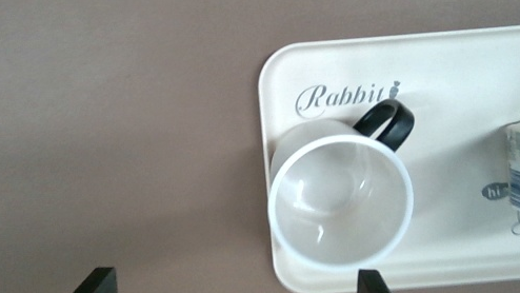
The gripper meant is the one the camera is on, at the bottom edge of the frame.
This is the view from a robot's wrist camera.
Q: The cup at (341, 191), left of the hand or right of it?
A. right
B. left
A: A
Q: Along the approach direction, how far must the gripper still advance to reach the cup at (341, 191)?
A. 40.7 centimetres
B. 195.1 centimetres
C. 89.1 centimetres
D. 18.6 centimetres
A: D
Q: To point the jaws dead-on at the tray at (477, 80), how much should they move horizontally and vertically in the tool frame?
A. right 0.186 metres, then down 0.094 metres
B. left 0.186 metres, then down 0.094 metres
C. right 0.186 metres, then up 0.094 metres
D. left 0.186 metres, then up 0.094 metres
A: C
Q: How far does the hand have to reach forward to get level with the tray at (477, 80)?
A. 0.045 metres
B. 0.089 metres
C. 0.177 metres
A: C
